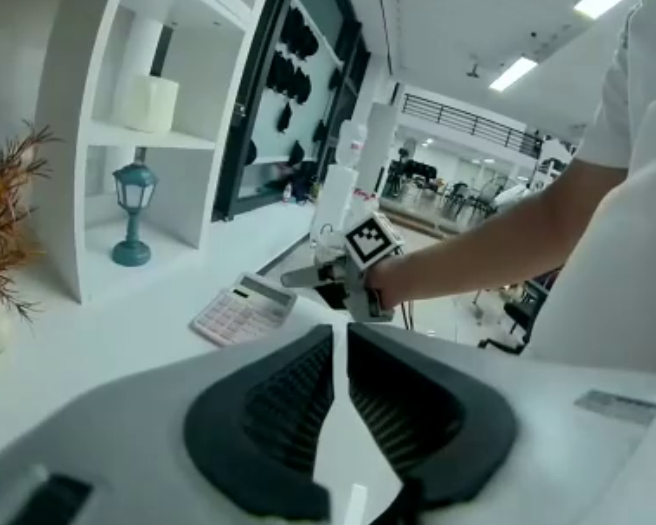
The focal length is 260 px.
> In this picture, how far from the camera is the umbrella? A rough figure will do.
I can't see the umbrella here.
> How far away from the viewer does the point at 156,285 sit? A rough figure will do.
42 cm
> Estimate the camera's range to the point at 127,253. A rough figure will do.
42 cm
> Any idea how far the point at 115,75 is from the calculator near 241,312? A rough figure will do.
62 cm
